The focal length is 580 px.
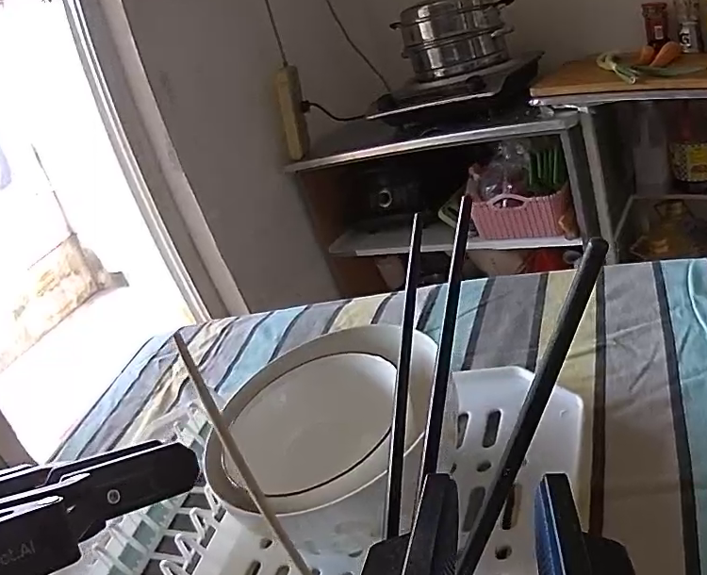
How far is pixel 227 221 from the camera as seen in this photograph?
4.333 feet

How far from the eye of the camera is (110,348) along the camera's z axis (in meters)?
2.798

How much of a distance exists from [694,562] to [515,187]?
1030mm

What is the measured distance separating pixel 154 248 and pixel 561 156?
3.137 feet

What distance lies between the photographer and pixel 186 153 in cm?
122.5

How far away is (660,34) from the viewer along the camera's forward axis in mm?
1155

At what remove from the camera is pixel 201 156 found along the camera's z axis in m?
1.254

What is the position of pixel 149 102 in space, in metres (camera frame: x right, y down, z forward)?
(-0.458, -0.401, 1.170)

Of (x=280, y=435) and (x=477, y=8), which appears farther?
(x=477, y=8)

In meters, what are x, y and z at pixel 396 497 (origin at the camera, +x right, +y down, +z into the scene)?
(0.017, 0.095, 0.254)

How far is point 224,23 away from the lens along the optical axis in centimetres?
125.7

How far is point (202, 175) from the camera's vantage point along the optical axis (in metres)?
1.258

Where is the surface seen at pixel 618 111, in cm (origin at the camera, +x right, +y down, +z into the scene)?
(59.0, -42.3, 120.1)

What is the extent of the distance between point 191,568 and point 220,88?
113.9 cm

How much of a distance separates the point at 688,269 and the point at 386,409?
296mm

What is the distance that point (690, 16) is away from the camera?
3.579 feet

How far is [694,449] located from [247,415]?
27.2cm

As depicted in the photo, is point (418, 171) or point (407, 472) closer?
point (407, 472)

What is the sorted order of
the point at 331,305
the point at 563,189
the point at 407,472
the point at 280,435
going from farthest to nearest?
the point at 563,189 → the point at 331,305 → the point at 280,435 → the point at 407,472

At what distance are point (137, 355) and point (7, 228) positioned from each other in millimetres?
2500

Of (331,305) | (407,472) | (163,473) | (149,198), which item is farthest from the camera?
(149,198)

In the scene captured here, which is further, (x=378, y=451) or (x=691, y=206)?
(x=691, y=206)

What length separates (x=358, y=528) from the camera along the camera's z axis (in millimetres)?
264
